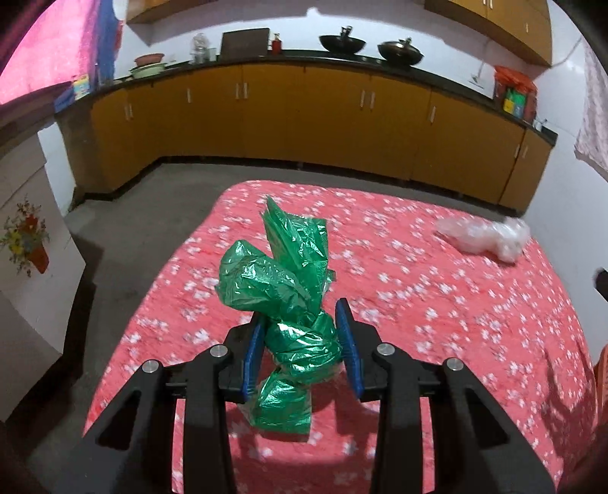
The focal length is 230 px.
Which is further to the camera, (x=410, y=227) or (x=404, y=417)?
(x=410, y=227)

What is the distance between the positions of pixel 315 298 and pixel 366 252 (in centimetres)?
12.8

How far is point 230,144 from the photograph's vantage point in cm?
141.5

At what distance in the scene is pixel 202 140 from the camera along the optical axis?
55.19 inches

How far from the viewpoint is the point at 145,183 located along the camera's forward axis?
1.344 metres

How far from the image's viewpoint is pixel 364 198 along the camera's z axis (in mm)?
298

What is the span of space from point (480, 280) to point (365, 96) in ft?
4.188

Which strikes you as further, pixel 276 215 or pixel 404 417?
pixel 276 215

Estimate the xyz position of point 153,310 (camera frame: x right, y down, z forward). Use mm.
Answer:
(-120, 51, 154)

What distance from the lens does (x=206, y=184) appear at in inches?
52.30

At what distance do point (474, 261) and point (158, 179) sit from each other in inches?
69.18

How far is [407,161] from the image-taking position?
1322 millimetres

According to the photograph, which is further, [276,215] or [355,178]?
[355,178]

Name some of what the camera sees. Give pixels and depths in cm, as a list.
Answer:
- red floral table [456, 323]: 16.0 cm

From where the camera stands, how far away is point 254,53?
1304mm

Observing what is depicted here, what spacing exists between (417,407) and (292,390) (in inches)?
2.33

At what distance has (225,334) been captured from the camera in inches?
5.83

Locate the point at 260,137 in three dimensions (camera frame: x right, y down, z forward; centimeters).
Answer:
(-27.7, -69.7, 136.1)
